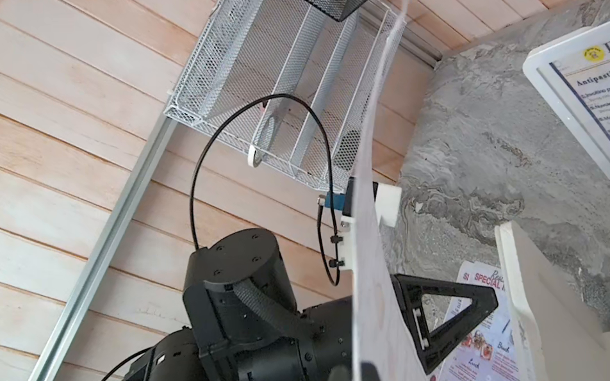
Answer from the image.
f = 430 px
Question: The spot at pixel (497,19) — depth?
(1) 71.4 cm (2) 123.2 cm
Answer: 1

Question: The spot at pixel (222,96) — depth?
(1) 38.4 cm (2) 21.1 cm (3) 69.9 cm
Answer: 3

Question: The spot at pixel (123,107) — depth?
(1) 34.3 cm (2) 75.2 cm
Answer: 2

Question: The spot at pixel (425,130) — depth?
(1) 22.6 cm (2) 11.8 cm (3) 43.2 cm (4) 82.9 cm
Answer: 4

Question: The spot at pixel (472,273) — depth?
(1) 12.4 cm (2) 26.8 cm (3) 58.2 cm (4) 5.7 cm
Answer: 3

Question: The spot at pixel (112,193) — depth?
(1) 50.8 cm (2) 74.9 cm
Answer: 2

